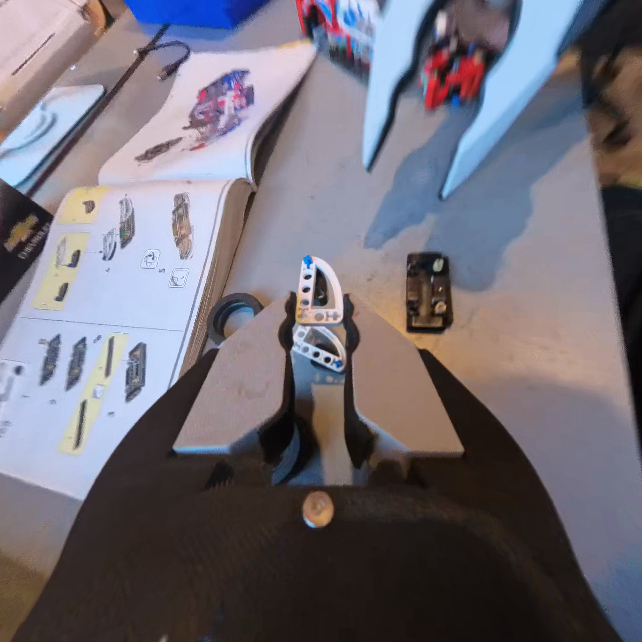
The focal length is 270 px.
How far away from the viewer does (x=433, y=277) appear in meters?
0.182

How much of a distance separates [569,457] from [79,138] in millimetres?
614

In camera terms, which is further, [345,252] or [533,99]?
[533,99]

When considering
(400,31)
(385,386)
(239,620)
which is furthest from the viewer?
(400,31)

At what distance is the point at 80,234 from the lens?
0.816ft

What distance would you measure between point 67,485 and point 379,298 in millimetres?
238

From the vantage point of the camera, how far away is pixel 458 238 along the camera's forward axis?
0.197 metres

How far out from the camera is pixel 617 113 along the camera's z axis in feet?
2.992

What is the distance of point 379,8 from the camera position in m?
0.133

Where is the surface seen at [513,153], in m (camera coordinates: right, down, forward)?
(0.155, -0.135, 0.218)

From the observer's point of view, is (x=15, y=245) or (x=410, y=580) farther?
(x=15, y=245)

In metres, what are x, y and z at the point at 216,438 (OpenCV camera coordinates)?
(-0.026, 0.029, 0.066)

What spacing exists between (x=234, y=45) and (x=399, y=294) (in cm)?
47.2

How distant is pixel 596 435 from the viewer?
13.7 centimetres

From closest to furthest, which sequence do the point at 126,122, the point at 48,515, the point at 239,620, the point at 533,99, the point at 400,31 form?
the point at 239,620 < the point at 400,31 < the point at 48,515 < the point at 533,99 < the point at 126,122

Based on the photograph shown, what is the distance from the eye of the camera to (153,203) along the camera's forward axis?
0.769 ft

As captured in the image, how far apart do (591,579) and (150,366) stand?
26.0 centimetres

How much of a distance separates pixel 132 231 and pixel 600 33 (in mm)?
402

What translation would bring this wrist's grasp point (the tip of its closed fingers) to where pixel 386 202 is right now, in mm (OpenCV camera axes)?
(55, -84, 72)

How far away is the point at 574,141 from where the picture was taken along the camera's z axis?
0.688ft

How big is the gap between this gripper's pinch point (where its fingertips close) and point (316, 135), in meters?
0.215

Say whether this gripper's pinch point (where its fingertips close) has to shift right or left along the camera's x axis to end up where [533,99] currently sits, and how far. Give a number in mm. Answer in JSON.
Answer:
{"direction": "right", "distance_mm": 186}

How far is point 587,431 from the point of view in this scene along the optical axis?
0.139 m

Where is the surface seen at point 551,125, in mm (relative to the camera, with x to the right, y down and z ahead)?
(188, -160, 220)

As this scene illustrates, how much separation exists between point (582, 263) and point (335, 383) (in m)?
0.176

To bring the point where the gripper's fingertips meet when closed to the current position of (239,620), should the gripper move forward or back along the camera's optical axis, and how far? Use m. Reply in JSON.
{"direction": "back", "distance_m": 0.114}

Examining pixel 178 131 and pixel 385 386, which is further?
pixel 178 131
